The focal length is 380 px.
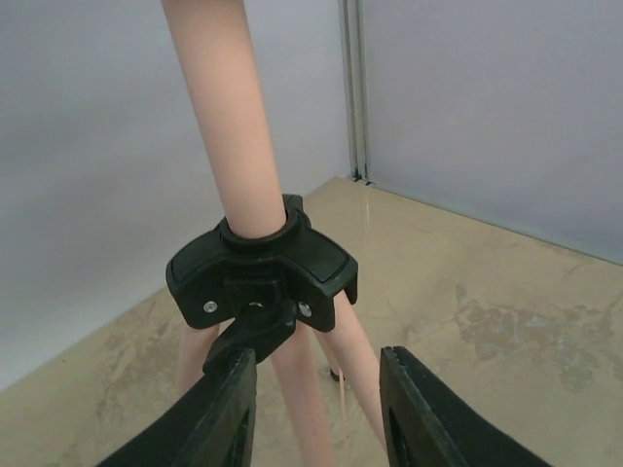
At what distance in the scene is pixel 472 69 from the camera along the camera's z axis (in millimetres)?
574

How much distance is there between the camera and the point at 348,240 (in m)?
0.615

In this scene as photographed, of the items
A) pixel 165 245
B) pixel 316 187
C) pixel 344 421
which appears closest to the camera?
pixel 344 421

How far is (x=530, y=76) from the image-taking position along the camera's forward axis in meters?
0.527

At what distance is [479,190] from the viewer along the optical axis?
2.177 feet

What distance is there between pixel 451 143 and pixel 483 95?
0.316 feet

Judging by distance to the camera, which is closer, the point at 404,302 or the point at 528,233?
the point at 404,302

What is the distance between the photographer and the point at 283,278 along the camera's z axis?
16.4cm

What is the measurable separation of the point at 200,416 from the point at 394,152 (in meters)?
0.735

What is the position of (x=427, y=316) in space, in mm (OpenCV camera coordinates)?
(143, 102, 471)

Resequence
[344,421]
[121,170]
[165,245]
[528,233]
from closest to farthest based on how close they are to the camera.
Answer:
[344,421] → [121,170] → [165,245] → [528,233]

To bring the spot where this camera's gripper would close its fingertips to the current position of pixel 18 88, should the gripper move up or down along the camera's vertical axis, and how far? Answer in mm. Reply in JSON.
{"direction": "up", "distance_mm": 181}

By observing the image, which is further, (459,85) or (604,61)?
(459,85)

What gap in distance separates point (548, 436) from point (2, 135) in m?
0.602

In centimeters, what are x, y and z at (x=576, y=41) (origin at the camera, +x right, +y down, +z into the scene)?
(33.2, -24.4, 47.3)

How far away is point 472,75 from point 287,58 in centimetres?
28.9

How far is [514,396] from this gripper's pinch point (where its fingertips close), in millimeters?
367

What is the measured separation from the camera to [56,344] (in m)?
0.491

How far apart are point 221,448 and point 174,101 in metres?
0.508

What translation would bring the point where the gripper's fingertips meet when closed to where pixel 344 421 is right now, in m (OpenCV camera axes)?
(0.030, 0.153, 0.282)

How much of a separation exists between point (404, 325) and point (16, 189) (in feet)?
1.522

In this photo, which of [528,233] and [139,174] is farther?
[528,233]

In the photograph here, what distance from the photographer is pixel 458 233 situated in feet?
1.952

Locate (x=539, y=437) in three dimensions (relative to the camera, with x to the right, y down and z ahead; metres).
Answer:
(0.207, 0.185, 0.342)

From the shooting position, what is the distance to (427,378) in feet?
0.238

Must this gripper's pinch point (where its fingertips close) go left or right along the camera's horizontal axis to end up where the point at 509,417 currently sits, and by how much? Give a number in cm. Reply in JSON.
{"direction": "right", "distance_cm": 18.7}

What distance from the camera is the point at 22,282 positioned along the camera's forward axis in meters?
0.440
